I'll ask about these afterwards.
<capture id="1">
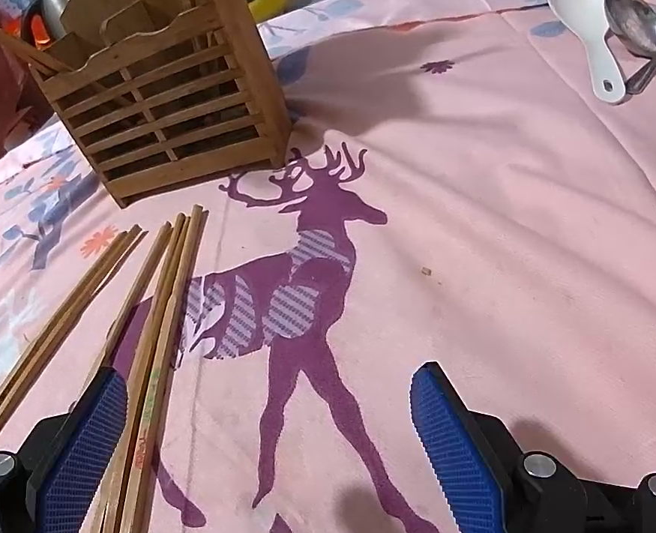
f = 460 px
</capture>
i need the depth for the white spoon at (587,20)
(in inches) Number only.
11.7
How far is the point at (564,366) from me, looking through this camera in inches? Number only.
5.7
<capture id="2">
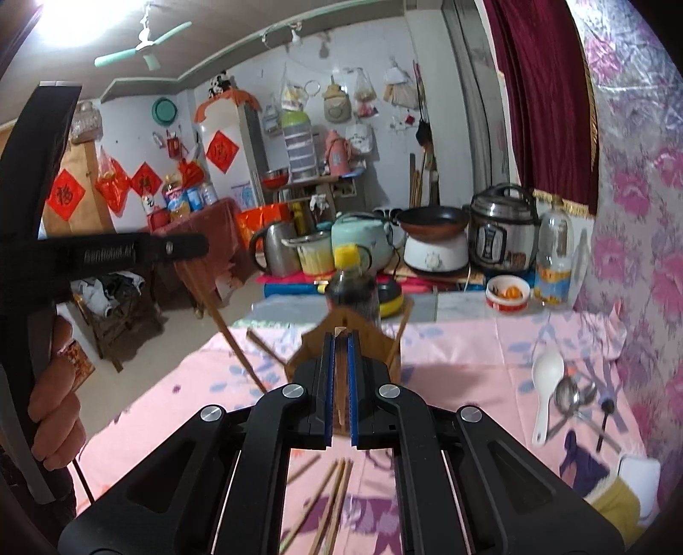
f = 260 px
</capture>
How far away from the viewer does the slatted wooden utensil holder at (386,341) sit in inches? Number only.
13.0
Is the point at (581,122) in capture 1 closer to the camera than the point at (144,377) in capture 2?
Yes.
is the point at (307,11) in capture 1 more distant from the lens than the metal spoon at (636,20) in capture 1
Yes.
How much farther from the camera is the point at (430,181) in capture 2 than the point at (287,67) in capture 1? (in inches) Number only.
65.1
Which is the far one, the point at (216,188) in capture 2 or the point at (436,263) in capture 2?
point at (216,188) in capture 2
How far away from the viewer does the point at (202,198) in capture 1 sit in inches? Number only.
11.9
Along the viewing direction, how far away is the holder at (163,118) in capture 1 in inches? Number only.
11.0
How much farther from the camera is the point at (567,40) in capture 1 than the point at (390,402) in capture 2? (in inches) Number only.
8.7
